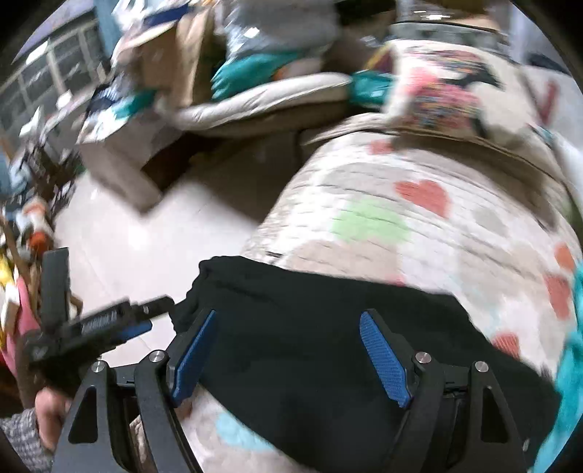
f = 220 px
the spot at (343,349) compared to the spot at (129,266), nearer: The spot at (343,349).
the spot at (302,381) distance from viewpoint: 18 centimeters.
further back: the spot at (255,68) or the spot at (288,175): The spot at (288,175).
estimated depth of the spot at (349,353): 18 centimeters.
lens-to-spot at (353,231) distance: 27 centimeters.
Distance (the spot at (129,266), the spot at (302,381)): 87 centimeters.
